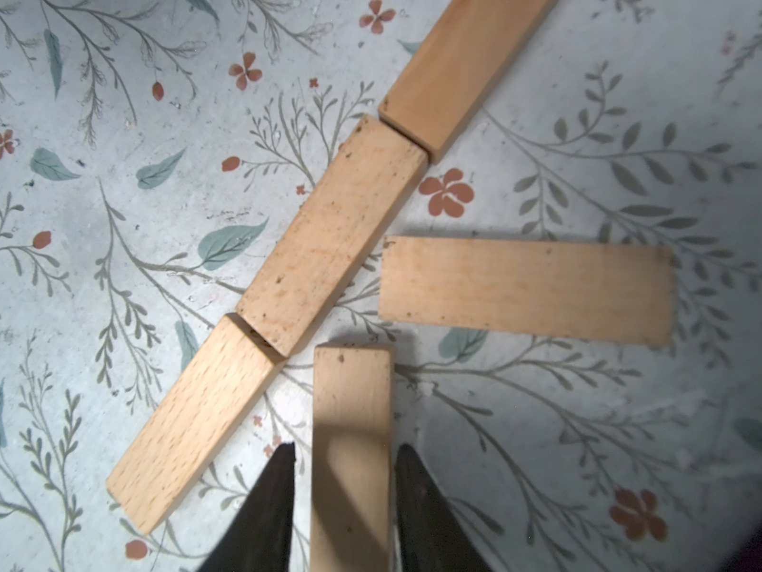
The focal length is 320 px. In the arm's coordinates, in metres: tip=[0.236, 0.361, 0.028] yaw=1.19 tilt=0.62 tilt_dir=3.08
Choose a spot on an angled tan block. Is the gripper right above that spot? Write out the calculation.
Angled tan block: at (233, 368)
Going straight down, the gripper lands at: (349, 463)
Error right in the picture ≈ -0.040 m
Error up in the picture ≈ 0.024 m
Picture right, in the arm's axes = (cos(yaw), sin(yaw)) = (cos(1.19), sin(1.19)) = (0.372, 0.928)
Picture up, in the arm's axes = (-sin(yaw), cos(yaw)) = (-0.928, 0.372)
Move = error right × picture right + error up × picture up = -0.040 × (0.372, 0.928) + 0.024 × (-0.928, 0.372) = (-0.037, -0.028) m
Goal = tip + move = (0.236, 0.361) + (-0.037, -0.028) = (0.199, 0.333) m
Length of the move = √((-0.037)² + (-0.028)²) = 0.046 m
Lined up (within 0.02 m)? 0.046 ≥ 0.02, so no
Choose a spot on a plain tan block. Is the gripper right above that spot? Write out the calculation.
Plain tan block: at (375, 171)
Going straight down, the gripper lands at: (349, 463)
Error right in the picture ≈ 0.009 m
Error up in the picture ≈ 0.082 m
Picture right, in the arm's axes = (cos(yaw), sin(yaw)) = (cos(1.19), sin(1.19)) = (0.372, 0.928)
Picture up, in the arm's axes = (-sin(yaw), cos(yaw)) = (-0.928, 0.372)
Move = error right × picture right + error up × picture up = 0.009 × (0.372, 0.928) + 0.082 × (-0.928, 0.372) = (-0.073, 0.039) m
Goal = tip + move = (0.236, 0.361) + (-0.073, 0.039) = (0.163, 0.400) m
Length of the move = √((-0.073)² + 0.039²) = 0.083 m
Lined up (within 0.02 m)? 0.083 ≥ 0.02, so no
